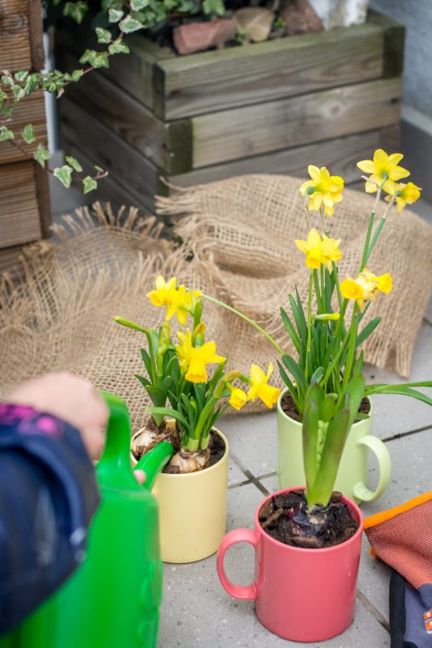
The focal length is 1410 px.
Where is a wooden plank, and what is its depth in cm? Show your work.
Pixel: (267, 70)
Edges: (156, 93), (382, 48)
Span in pixels = sqrt((382 - 156)**2 + (93 - 48)**2) = 230 px
Real span ~ 29.9 cm
Depth = focal length * real span / span in pixels = 1410 * 29.9 / 230 = 183.3 cm
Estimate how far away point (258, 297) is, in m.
1.631
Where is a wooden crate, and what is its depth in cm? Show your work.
Pixel: (237, 107)
Edges: (64, 126), (399, 90)
Span in pixels = sqrt((399 - 64)**2 + (126 - 90)**2) = 337 px
Real span ~ 44.9 cm
Depth = focal length * real span / span in pixels = 1410 * 44.9 / 337 = 187.9 cm
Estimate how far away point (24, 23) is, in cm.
161.0
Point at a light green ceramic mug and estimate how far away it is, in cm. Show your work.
Pixel: (348, 460)
Edges: (279, 445), (391, 471)
Span in pixels = sqrt((391 - 279)**2 + (471 - 445)**2) = 115 px
Real span ~ 11.4 cm
Depth = focal length * real span / span in pixels = 1410 * 11.4 / 115 = 139.8 cm
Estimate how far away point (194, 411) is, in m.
1.334
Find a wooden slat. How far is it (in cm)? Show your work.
Pixel: (301, 159)
Edges: (169, 181), (398, 142)
Span in pixels = sqrt((398 - 169)**2 + (181 - 142)**2) = 232 px
Real span ~ 31.9 cm
Depth = focal length * real span / span in pixels = 1410 * 31.9 / 232 = 193.9 cm
